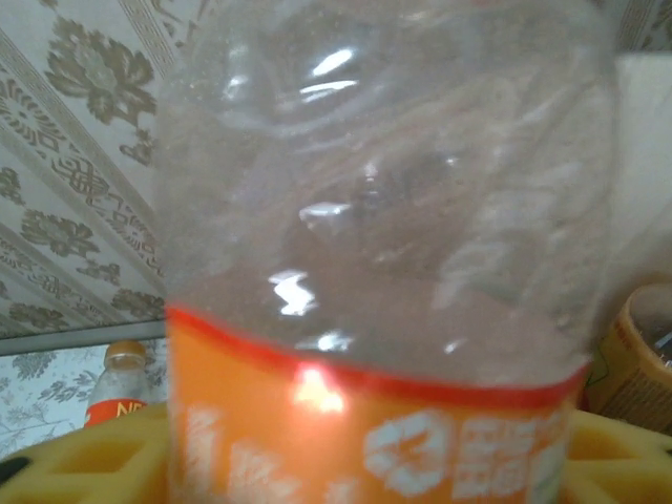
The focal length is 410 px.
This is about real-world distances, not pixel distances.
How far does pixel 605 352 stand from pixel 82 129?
368mm

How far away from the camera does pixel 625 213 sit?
0.223 meters

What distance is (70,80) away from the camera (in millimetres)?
259

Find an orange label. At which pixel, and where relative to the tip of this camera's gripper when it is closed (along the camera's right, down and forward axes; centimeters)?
(389,412), offset (0.3, -2.2, -6.0)

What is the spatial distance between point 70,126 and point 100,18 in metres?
0.090

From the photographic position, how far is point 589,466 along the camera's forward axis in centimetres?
5.9

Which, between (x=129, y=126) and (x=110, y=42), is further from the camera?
(x=129, y=126)

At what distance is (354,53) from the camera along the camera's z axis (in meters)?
0.160

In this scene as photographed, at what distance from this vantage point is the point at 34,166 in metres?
0.316

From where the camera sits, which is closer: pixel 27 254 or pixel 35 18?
pixel 35 18

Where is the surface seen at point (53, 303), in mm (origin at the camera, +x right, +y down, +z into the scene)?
(-344, 63, 487)

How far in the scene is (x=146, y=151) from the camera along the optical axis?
0.308m

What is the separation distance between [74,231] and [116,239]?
1.43 inches

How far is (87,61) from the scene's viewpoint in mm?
250

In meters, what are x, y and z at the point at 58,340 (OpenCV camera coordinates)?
(-0.359, 0.114, 0.519)

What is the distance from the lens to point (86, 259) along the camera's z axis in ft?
1.365

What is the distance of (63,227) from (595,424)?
42.9 cm

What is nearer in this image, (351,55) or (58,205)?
(351,55)
